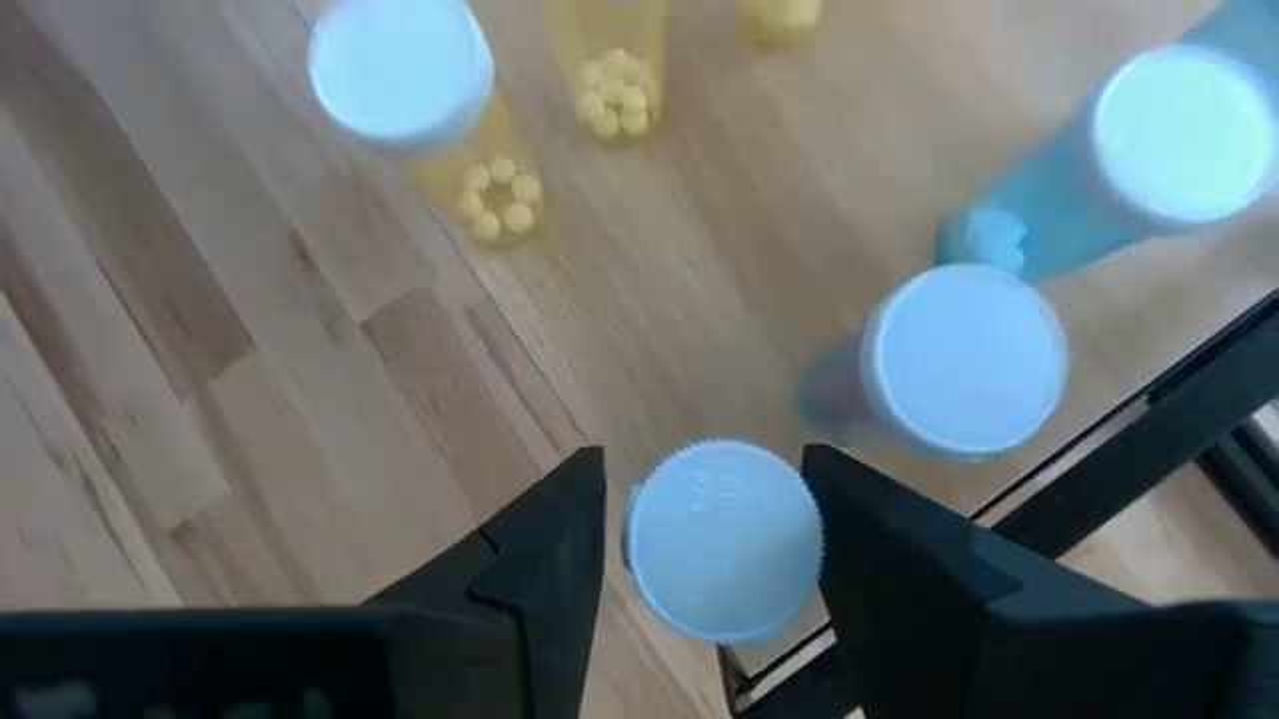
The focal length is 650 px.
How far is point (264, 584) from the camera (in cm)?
28.5
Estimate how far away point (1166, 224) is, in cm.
9.0
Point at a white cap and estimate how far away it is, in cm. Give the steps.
Pixel: (402, 58)
Endpoints: (310, 75), (492, 75)
Apparent size = 492 − 310 = 182 px
Real size ≈ 2.6 cm
Depth = focal length × real size / apparent size = 650 × 2.6 / 182 = 9.3 cm
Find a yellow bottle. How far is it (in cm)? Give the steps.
Pixel: (606, 30)
Endpoints: (562, 71), (662, 71)
Apparent size = 662 − 562 = 100 px
Real size ≈ 2.3 cm
Depth = focal length × real size / apparent size = 650 × 2.3 / 100 = 14.9 cm
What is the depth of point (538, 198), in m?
0.152
